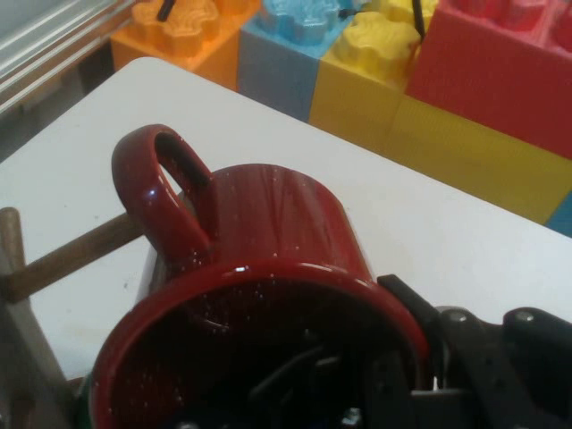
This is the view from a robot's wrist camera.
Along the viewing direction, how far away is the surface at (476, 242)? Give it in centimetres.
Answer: 58.1 cm
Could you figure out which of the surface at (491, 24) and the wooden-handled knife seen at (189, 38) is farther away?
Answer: can't see any wooden-handled knife
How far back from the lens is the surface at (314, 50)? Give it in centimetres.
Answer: 96.7 cm
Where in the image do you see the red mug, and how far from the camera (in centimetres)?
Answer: (258, 269), 11.8 cm
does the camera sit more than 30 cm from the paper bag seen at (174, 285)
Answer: no paper bag visible
